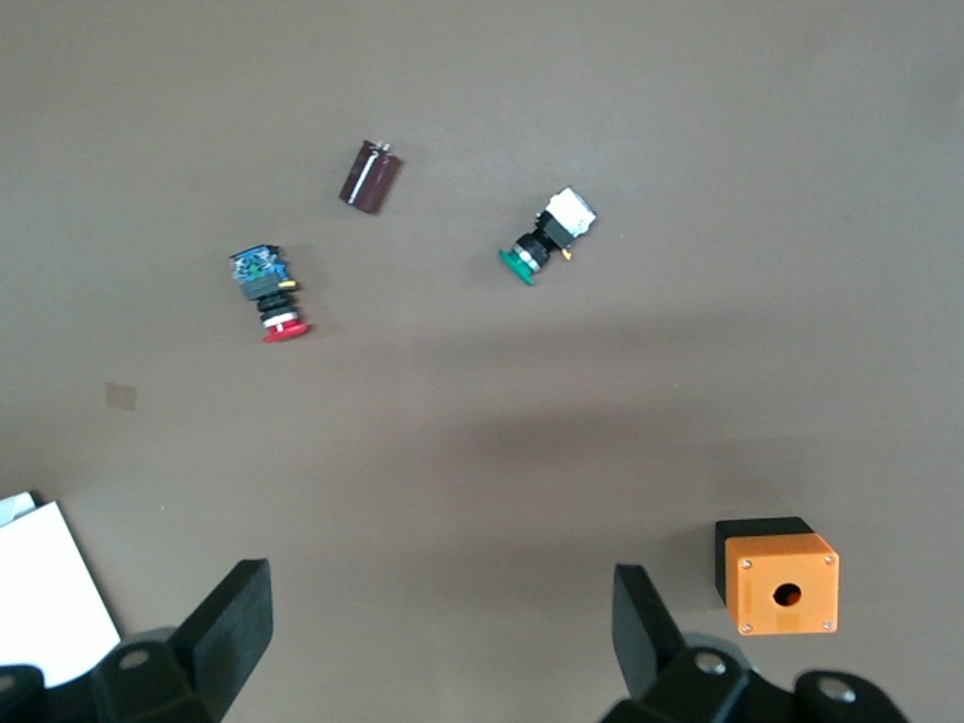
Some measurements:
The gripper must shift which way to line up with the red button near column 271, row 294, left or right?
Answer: My answer: left.
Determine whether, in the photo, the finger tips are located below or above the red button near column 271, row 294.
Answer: The finger tips appear below the red button near column 271, row 294 in the photo.
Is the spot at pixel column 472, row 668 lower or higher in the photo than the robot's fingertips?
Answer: The spot at pixel column 472, row 668 is lower in the photo.
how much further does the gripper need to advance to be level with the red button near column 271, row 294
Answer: Around 0.339m forward.
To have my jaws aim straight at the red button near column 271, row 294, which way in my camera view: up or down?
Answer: Head up to aim at the red button near column 271, row 294.
